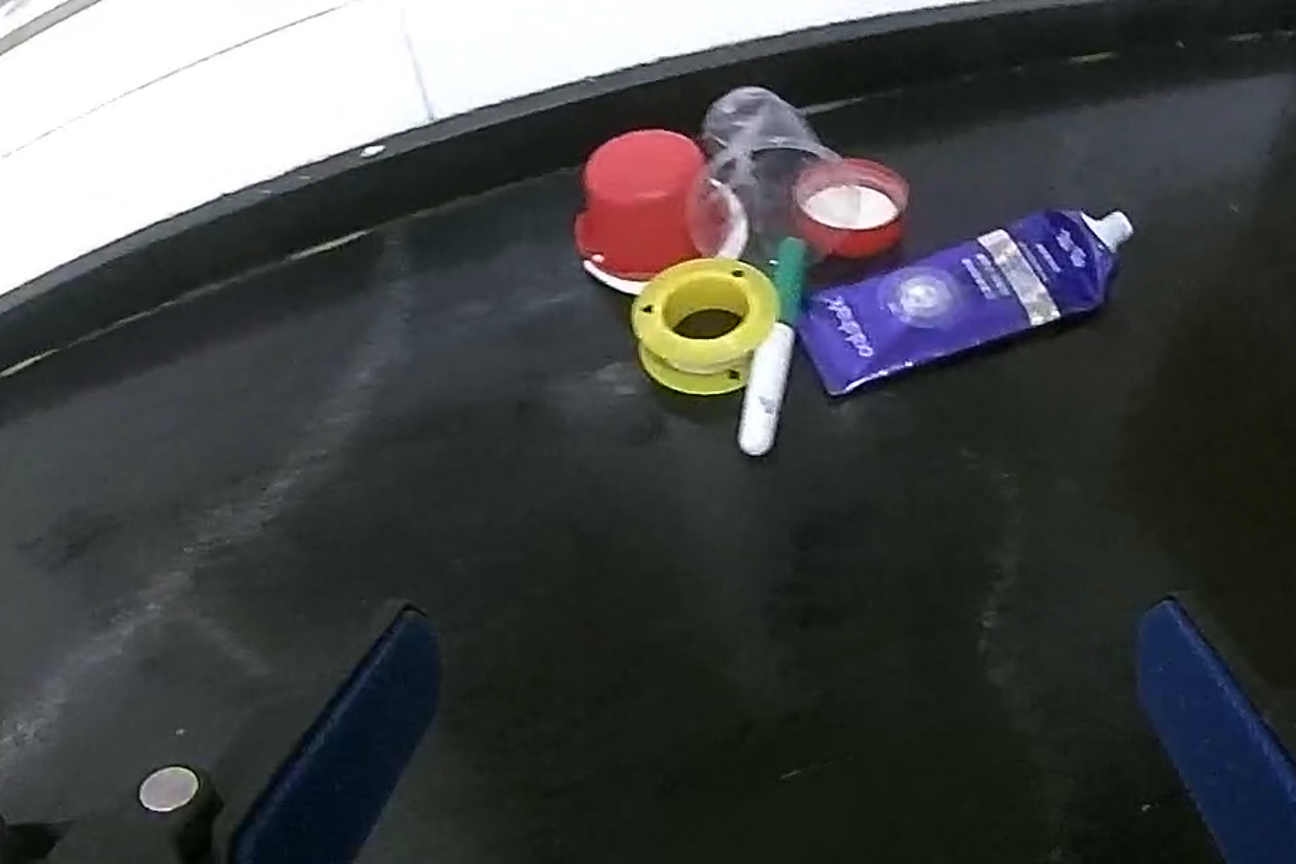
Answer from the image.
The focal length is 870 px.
Is it true or false that the purple tube lies on the side of the red cup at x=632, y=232 opposite the right? Answer: false
If the purple tube were knocked straight sideways toward the closer of the photo's left and right edges, which edge would it head for, right or left? Answer: right
